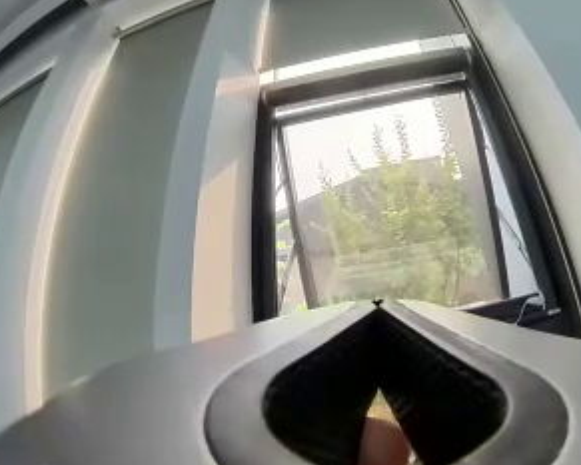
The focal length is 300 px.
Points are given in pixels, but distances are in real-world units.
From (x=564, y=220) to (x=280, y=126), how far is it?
90.4 centimetres

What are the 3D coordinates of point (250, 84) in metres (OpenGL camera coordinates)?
(-0.141, 0.442, -0.876)

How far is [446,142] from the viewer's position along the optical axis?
874 millimetres

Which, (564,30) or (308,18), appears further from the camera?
(308,18)

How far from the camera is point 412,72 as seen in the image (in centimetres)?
79.2

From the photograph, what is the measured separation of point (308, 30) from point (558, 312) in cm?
114.4

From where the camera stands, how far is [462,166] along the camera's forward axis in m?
0.866

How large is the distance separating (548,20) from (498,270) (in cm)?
77.1

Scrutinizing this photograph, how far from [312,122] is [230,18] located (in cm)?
43.5

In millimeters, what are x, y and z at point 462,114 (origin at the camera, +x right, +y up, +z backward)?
(567, 383, -842)

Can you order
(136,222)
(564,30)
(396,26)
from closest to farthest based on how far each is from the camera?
1. (564,30)
2. (396,26)
3. (136,222)

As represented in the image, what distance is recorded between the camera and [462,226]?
887mm

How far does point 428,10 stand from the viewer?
0.765 m

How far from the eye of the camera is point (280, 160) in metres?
0.991

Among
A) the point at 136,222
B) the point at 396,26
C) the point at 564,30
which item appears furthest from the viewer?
the point at 136,222

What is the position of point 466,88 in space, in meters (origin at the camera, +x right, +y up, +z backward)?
(0.561, 0.459, -0.788)

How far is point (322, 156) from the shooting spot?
1017mm

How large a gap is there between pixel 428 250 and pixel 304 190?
1.527 ft

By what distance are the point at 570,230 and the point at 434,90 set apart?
0.614 m

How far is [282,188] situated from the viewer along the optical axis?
1.005 meters

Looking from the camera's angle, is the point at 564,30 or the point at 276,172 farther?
the point at 276,172

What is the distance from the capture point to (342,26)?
87.9 cm
